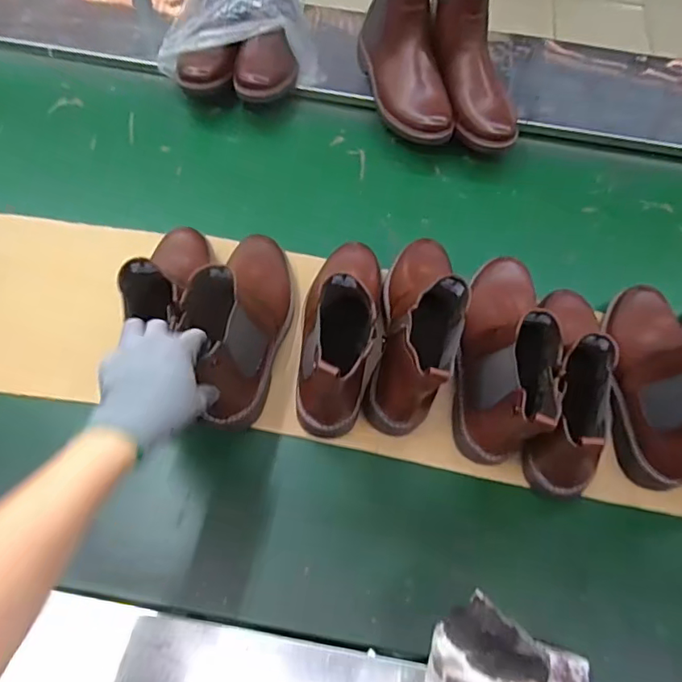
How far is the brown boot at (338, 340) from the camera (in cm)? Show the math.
Opposite edges: (350, 242), (331, 438)
Physical size ≈ 22.0 cm
Size in pixels = √((350 - 331)² + (438 - 242)²) = 197 px
Focal length ≈ 530 px
Depth = focal length · physical size / size in pixels = 530 · 22.0 / 197 = 59.2 cm
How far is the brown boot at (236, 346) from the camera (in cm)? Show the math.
Opposite edges: (262, 235), (204, 419)
Physical size ≈ 21.4 cm
Size in pixels = √((262 - 204)² + (419 - 235)²) = 193 px
Depth = focal length · physical size / size in pixels = 530 · 21.4 / 193 = 58.8 cm
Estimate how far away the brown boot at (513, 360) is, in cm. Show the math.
Opposite edges: (509, 256), (492, 464)
Physical size ≈ 23.0 cm
Size in pixels = √((509 - 492)² + (464 - 256)²) = 209 px
Depth = focal length · physical size / size in pixels = 530 · 23.0 / 209 = 58.3 cm
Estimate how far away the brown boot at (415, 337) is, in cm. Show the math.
Opposite edges: (435, 240), (398, 436)
Physical size ≈ 22.4 cm
Size in pixels = √((435 - 398)² + (436 - 240)²) = 199 px
Depth = focal length · physical size / size in pixels = 530 · 22.4 / 199 = 59.7 cm
